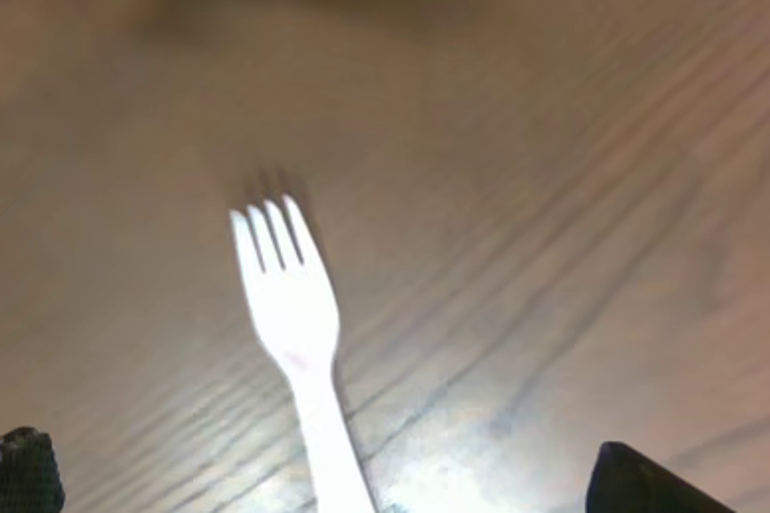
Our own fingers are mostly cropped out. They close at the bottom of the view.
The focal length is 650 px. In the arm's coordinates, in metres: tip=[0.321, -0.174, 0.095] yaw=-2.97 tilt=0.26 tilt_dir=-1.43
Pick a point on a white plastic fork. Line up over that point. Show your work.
White plastic fork: at (291, 299)
Where the gripper would land: (313, 308)
Error right in the picture ≈ -0.007 m
Error up in the picture ≈ 0.003 m
Picture right, in the arm's axes = (cos(yaw), sin(yaw)) = (cos(-2.97), sin(-2.97)) = (-0.985, -0.171)
Picture up, in the arm's axes = (-sin(yaw), cos(yaw)) = (0.171, -0.985)
Move = error right × picture right + error up × picture up = -0.007 × (-0.985, -0.171) + 0.003 × (0.171, -0.985) = (0.007, -0.002) m
New position = tip + move = (0.321, -0.174) + (0.007, -0.002) = (0.328, -0.176) m
Length of the move = √(0.007² + (-0.002)²) = 0.007 m
Lined up to begin with (within 0.02 m)? 0.007 < 0.02, so yes
